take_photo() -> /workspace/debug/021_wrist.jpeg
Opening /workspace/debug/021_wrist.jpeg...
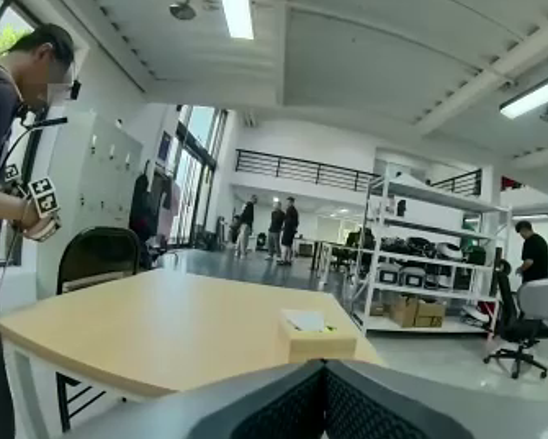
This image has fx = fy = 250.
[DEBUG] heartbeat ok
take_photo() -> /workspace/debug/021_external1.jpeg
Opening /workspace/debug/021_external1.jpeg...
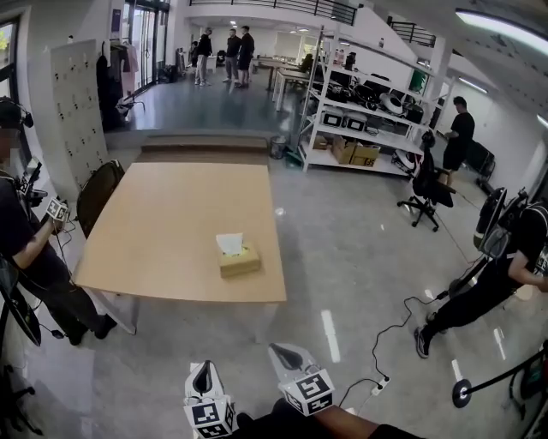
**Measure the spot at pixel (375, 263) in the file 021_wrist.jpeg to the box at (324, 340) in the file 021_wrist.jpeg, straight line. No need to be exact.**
205cm.

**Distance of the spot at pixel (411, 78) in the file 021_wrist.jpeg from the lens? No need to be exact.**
206cm.

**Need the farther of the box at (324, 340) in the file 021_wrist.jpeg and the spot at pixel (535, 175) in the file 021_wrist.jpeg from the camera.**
The spot at pixel (535, 175) in the file 021_wrist.jpeg.

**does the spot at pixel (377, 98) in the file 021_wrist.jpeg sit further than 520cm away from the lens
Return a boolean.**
False

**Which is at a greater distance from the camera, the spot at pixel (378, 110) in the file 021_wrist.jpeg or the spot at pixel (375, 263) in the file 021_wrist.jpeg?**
The spot at pixel (378, 110) in the file 021_wrist.jpeg.

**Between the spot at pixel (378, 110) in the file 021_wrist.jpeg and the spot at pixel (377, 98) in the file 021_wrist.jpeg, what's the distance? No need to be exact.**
25cm.

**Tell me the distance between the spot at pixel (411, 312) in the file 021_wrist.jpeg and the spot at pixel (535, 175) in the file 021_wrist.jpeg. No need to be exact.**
329cm.

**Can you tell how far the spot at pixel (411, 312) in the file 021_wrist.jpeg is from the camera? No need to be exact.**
226cm.

